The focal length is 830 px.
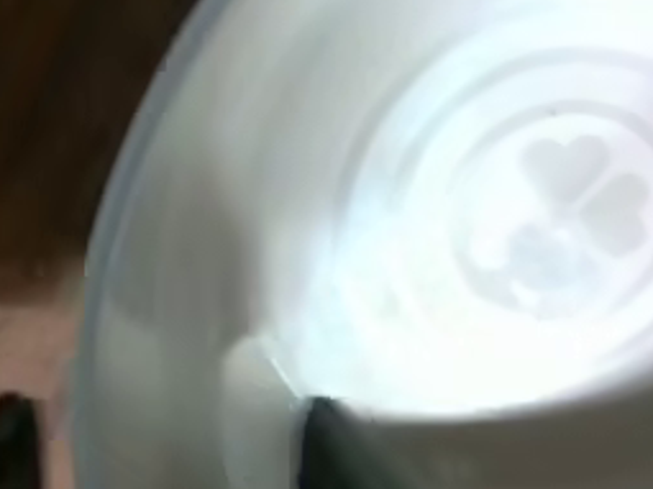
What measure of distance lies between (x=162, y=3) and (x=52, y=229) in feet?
0.107

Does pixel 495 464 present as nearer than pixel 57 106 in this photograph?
No

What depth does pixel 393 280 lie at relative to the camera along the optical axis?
112 mm

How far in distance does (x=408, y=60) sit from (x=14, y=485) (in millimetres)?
64

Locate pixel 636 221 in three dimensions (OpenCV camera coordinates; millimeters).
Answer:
(39, -3, 117)

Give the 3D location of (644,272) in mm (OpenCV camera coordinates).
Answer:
(41, 3, 120)

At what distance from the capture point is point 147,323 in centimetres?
10.0

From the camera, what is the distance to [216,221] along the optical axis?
10.2 centimetres

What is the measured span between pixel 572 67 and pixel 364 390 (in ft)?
0.161

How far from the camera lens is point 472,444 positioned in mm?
125

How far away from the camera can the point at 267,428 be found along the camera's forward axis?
0.110 metres

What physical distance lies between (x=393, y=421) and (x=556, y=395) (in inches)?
0.90

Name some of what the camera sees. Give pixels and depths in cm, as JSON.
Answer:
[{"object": "white bowl", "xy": [577, 190], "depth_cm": 11.3}]

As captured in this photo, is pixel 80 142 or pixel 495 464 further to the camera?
pixel 495 464

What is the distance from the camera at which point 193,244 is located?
0.332 ft

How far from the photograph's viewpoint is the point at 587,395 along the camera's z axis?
12.6 centimetres

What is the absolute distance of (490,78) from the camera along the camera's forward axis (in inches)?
4.10
